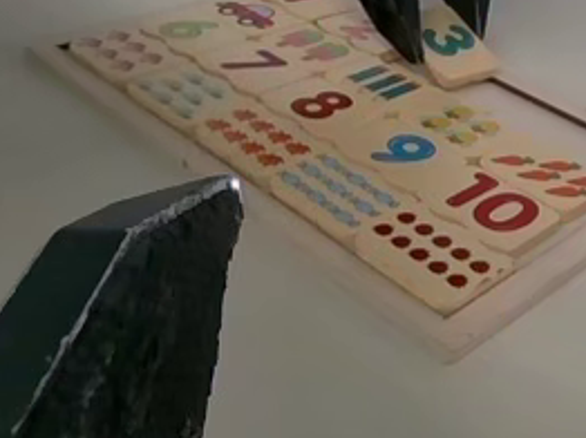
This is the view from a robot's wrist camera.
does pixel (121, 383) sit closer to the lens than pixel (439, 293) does yes
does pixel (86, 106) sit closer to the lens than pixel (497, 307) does no
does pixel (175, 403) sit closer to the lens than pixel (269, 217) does yes
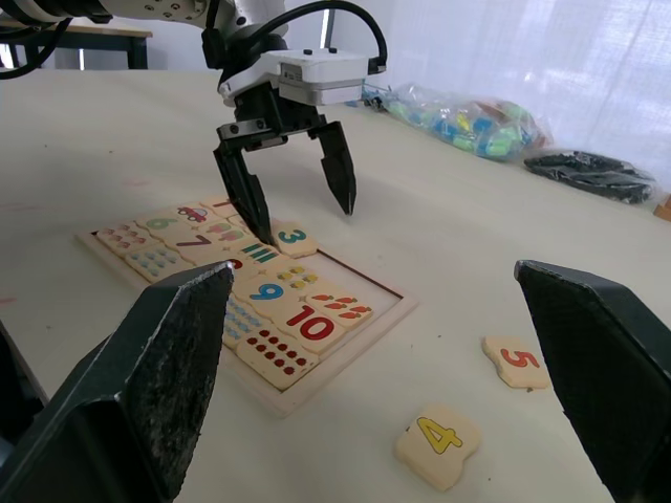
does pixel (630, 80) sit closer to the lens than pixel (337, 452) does no
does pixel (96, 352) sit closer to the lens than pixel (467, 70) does yes
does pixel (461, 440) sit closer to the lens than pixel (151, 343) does no
